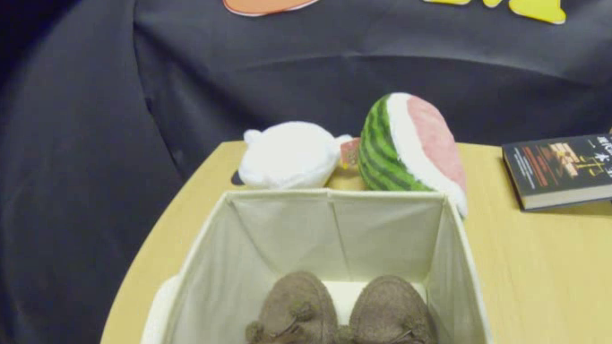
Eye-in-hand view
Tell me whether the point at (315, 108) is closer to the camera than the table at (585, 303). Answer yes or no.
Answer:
No.
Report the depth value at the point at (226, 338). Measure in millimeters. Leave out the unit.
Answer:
195
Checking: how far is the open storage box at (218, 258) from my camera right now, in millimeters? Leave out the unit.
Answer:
224
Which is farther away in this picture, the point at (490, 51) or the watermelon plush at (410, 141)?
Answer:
point at (490, 51)
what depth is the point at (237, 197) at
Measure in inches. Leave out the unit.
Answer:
9.9
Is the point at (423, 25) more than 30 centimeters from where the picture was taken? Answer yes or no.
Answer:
Yes.
